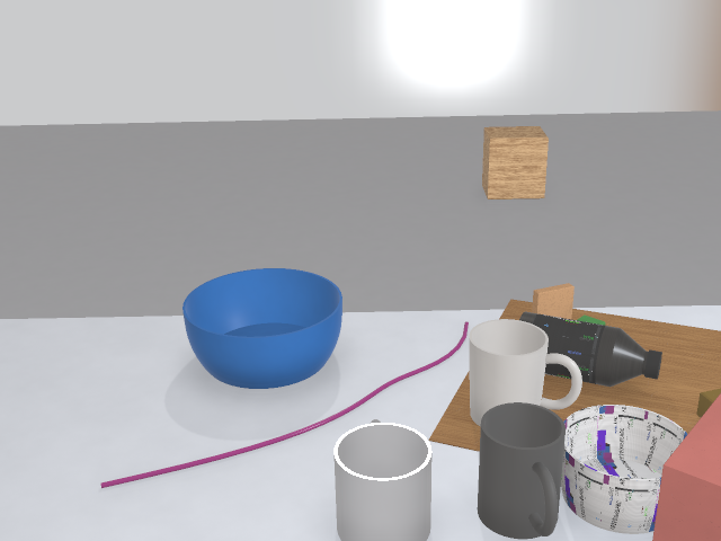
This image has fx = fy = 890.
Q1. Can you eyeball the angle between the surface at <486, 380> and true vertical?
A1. about 2°

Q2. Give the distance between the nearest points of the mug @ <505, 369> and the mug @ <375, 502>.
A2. about 12.6 centimetres

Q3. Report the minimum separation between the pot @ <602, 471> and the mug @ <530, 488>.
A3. about 0.4 centimetres

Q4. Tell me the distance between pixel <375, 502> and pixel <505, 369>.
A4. about 21.7 centimetres

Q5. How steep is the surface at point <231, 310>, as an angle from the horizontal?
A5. about 73°

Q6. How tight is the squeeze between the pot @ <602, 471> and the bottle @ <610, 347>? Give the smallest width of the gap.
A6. about 11.1 centimetres

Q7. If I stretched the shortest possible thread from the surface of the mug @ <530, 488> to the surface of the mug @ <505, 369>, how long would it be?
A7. about 8.0 centimetres

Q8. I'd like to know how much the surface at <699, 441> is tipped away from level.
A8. about 0°

